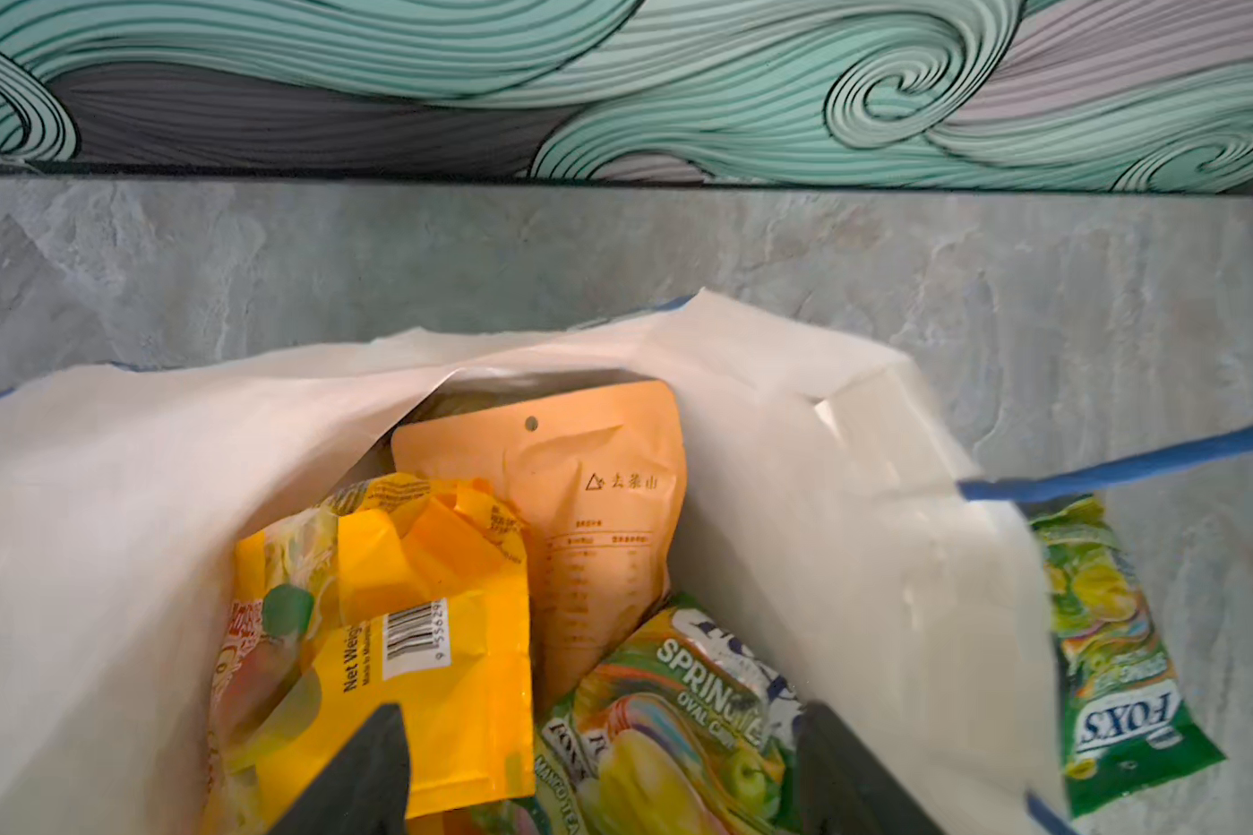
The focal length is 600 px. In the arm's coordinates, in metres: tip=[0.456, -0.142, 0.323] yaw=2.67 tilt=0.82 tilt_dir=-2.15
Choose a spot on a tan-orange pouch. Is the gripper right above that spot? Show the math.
Tan-orange pouch: pixel (580, 455)
Going straight down, the gripper lands at: (545, 654)
Offset right in the picture ≈ 0.016 m
Offset up in the picture ≈ 0.090 m
Picture right, in the arm's axes = (cos(yaw), sin(yaw)) = (cos(2.67), sin(2.67)) = (-0.891, 0.454)
Picture up, in the arm's axes = (-sin(yaw), cos(yaw)) = (-0.454, -0.891)
Move = offset right × picture right + offset up × picture up = 0.016 × (-0.891, 0.454) + 0.090 × (-0.454, -0.891) = (-0.055, -0.073) m
Target = tip + move = (0.456, -0.142) + (-0.055, -0.073) = (0.401, -0.215) m
Length of the move = √((-0.055)² + (-0.073)²) = 0.091 m
Lined up (within 0.02 m)? 0.091 ≥ 0.02, so no
